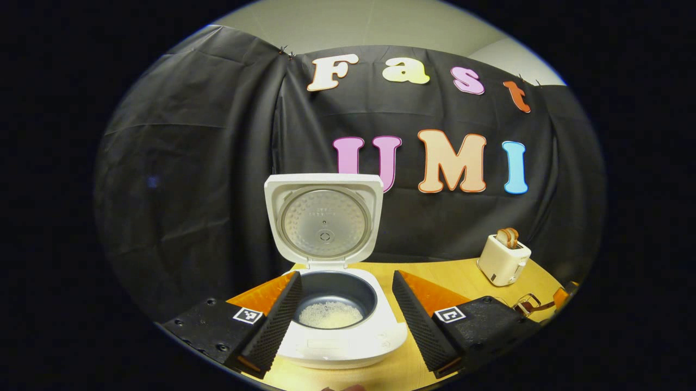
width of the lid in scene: 8.8 inches
